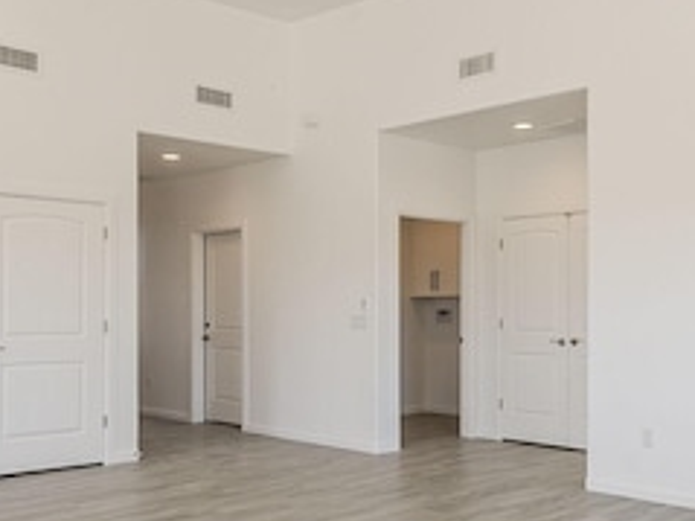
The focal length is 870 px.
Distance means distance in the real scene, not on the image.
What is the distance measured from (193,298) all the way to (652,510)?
239 inches

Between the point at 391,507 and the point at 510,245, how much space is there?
339cm

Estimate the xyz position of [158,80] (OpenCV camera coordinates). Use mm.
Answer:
(-1495, -1466, 7576)

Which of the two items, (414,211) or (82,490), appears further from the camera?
(414,211)

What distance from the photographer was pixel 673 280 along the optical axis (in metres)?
5.26

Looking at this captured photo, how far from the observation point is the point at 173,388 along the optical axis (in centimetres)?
1028

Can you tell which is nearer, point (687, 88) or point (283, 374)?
point (687, 88)

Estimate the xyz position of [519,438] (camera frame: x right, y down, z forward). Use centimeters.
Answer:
(162, 166, 788)

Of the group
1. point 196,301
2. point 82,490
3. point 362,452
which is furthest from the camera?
point 196,301

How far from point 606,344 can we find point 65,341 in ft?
13.4

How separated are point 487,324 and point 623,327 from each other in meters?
2.66

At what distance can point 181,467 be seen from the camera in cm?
702

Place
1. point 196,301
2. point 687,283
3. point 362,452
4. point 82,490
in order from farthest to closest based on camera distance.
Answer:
point 196,301 > point 362,452 > point 82,490 > point 687,283

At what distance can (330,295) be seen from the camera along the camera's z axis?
25.8 ft

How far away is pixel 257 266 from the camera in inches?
345

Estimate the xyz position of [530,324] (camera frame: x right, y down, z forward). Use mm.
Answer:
(1712, 598, 7833)

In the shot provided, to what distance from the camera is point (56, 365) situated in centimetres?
695

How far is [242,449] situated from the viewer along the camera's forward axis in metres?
7.80

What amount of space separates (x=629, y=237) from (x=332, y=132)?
325cm

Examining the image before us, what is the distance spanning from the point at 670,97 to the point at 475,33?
183 cm

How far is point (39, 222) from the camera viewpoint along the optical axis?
6.93 meters

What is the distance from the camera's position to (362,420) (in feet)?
24.7
